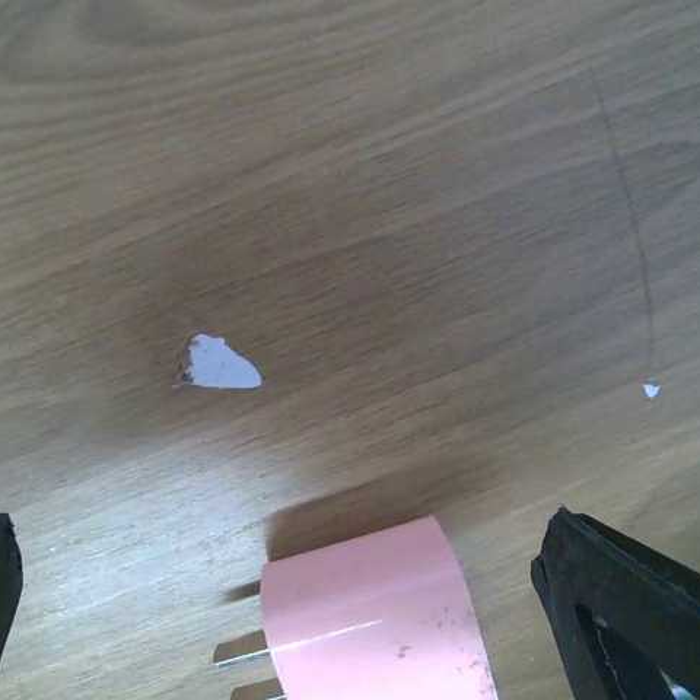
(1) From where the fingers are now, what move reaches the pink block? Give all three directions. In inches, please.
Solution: Travel 0.7 inches right, 1.0 inches down and 0.3 inches forward.
